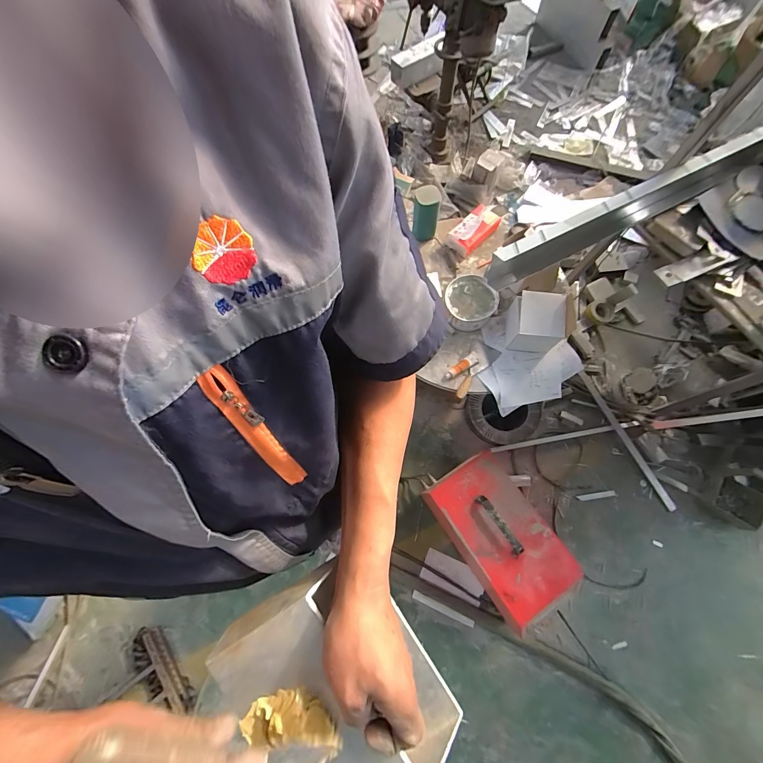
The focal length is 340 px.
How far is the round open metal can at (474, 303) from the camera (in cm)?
103.1
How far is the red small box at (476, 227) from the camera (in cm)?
112.2
